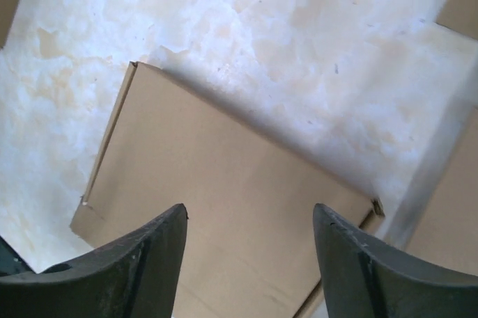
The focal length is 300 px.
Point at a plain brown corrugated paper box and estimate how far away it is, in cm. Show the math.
Location: (182, 156)
Endpoints: (100, 153), (318, 288)
Size in the image = sqrt((318 - 100)**2 + (288 - 153)**2) = 256 px
Real size ~ 19.8 cm
Depth = focal length * real size / size in the image = 300 * 19.8 / 256 = 23.2 cm
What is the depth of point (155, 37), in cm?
24.9
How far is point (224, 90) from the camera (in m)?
0.234
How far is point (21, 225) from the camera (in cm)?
34.8
